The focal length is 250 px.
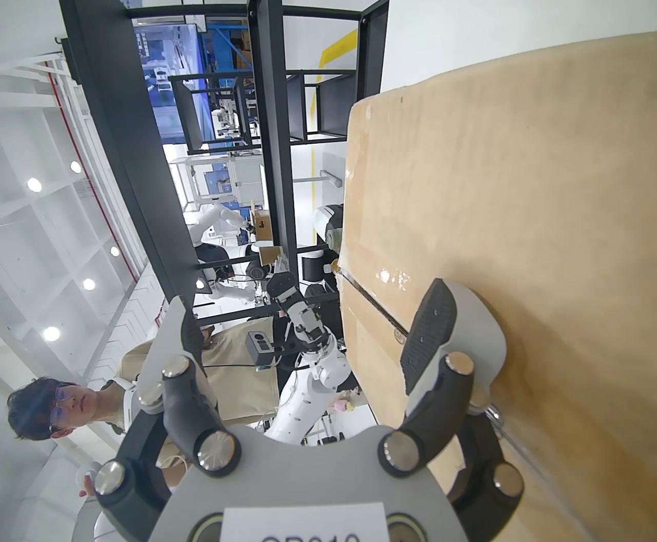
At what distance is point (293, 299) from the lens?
1.501ft

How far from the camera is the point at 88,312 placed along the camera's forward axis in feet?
13.152

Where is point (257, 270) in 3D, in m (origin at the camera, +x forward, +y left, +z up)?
(1.291, 0.329, -0.005)

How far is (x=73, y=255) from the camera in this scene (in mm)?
3940

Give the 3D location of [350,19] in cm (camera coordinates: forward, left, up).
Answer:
(71.5, -9.2, 78.0)

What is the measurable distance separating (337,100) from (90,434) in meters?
4.864

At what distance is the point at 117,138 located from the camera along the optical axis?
467mm

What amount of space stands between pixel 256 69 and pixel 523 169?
0.878 m

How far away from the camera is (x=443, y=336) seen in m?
0.079

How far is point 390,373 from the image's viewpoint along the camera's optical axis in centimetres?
16.8

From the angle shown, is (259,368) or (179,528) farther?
(259,368)

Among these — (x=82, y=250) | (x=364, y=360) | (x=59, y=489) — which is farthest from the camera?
(x=82, y=250)

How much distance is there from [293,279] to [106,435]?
15.545ft

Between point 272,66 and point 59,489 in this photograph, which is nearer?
point 272,66

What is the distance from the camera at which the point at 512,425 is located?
3.26 inches

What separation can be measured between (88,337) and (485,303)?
17.912 ft

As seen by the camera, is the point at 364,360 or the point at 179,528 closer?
the point at 179,528

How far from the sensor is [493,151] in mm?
78

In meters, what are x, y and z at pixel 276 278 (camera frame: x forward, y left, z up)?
(0.452, 0.081, -0.016)

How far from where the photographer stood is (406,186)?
112 mm

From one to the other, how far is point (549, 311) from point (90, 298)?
567.5 cm

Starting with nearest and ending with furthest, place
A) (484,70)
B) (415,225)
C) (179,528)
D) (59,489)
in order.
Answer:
1. (179,528)
2. (484,70)
3. (415,225)
4. (59,489)

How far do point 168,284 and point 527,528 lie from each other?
2.296ft
